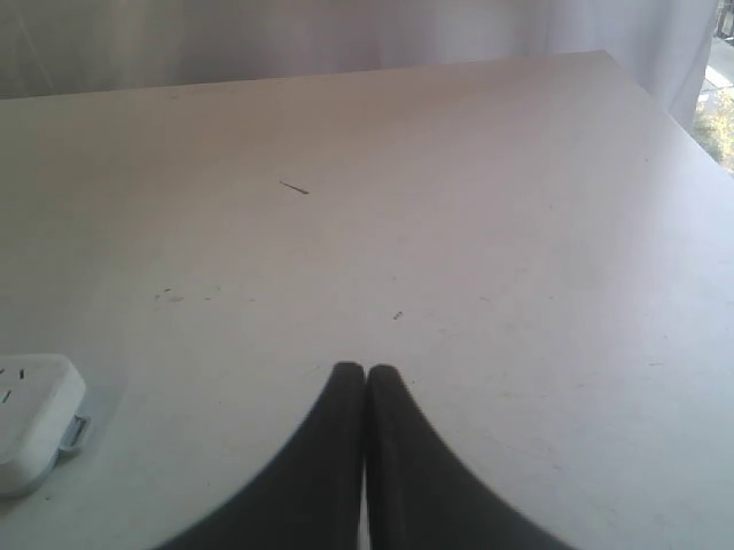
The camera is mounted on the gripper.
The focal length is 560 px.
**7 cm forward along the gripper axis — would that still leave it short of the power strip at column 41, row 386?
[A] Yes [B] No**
A

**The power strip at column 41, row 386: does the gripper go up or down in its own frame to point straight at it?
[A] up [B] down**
B

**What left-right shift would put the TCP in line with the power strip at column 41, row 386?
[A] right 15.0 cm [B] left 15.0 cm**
B

